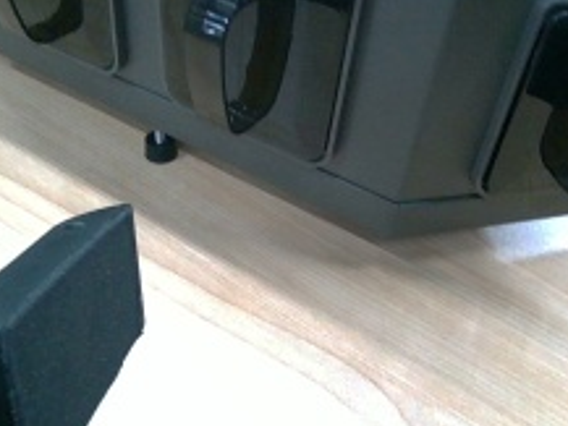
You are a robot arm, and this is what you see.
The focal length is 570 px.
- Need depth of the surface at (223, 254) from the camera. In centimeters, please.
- 25.2 cm or so.
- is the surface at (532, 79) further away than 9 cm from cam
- yes
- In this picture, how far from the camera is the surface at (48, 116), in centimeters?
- It's roughly 31.0 cm from the lens.
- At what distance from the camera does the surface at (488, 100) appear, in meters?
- That's 0.194 m.
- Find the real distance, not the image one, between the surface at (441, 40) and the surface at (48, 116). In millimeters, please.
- approx 221 mm
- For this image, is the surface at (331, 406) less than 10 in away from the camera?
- yes
